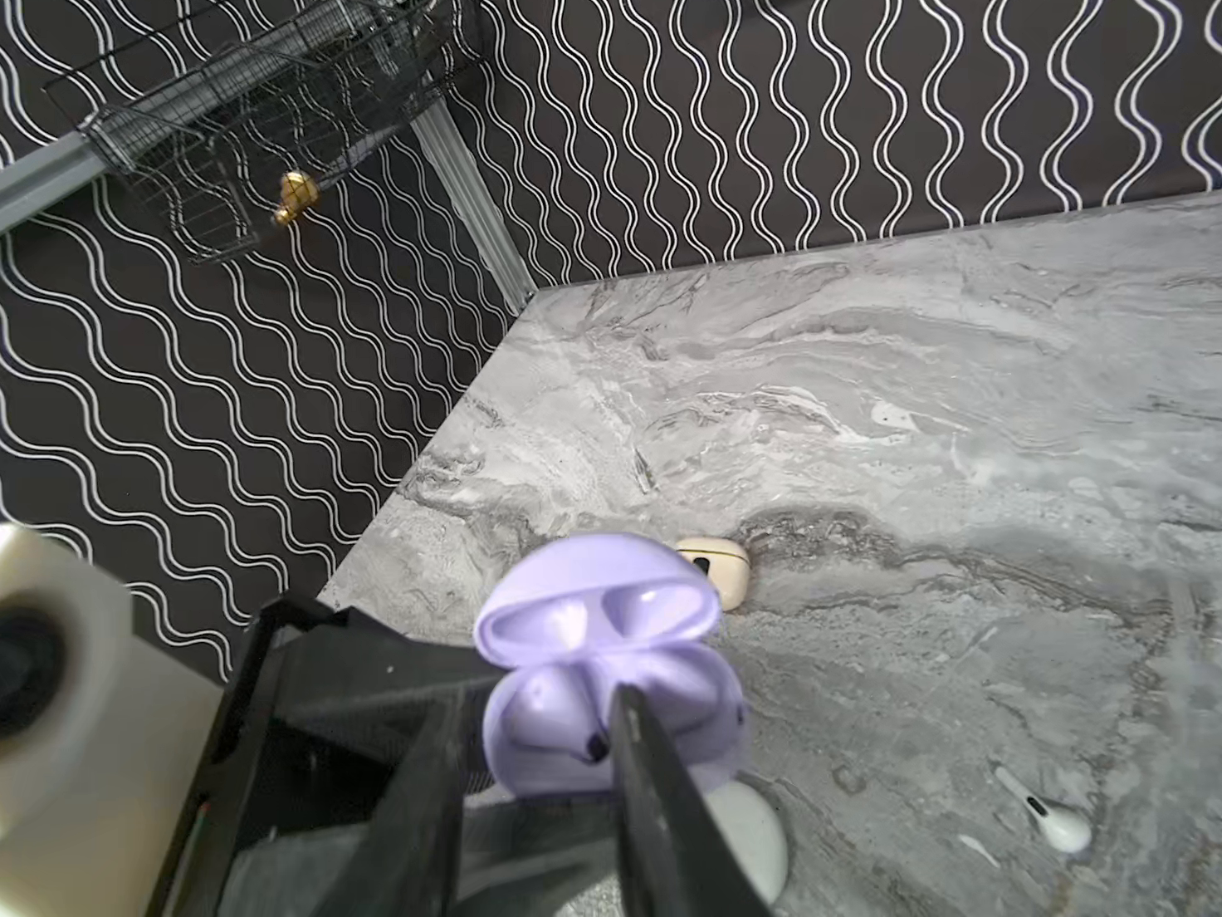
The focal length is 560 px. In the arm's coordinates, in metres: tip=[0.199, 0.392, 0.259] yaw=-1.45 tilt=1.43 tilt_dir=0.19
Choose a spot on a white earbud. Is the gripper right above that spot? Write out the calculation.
White earbud: pixel (1064, 825)
Spot straight below the gripper: (549, 738)
Offset right in the image ≈ 0.121 m
Offset up in the image ≈ 0.039 m (measured in the arm's xy plane; from this camera angle, the point appears below the landing spot)
Image right, in the arm's axes = (cos(yaw), sin(yaw)) = (cos(-1.45), sin(-1.45)) = (0.121, -0.993)
Image up, in the arm's axes = (-sin(yaw), cos(yaw)) = (0.993, 0.121)
Move = offset right × image right + offset up × image up = 0.121 × (0.121, -0.993) + 0.039 × (0.993, 0.121) = (0.053, -0.115) m
Goal = tip + move = (0.199, 0.392) + (0.053, -0.115) = (0.252, 0.277) m
Distance to move = √(0.053² + (-0.115)²) = 0.127 m
Lined up (within 0.02 m)? 0.127 ≥ 0.02, so no
